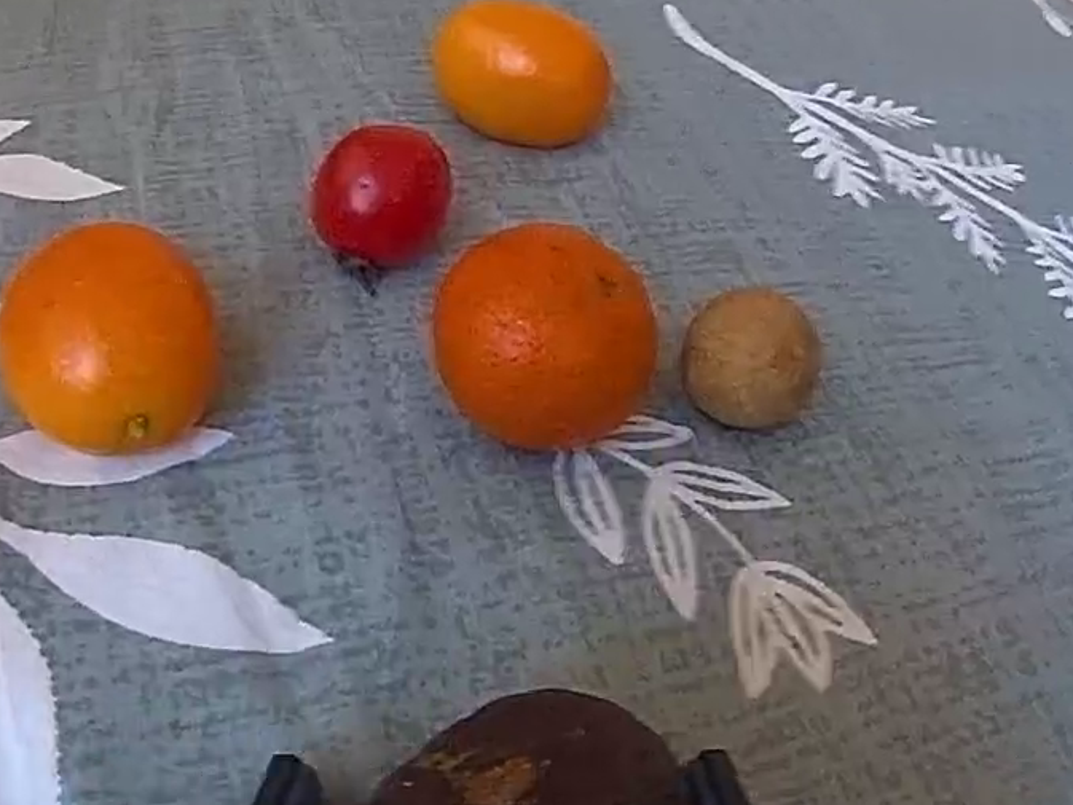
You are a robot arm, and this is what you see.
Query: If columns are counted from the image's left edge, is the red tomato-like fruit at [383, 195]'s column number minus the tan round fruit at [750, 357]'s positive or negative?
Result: Negative
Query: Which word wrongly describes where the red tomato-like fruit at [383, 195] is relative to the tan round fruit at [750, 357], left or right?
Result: Right
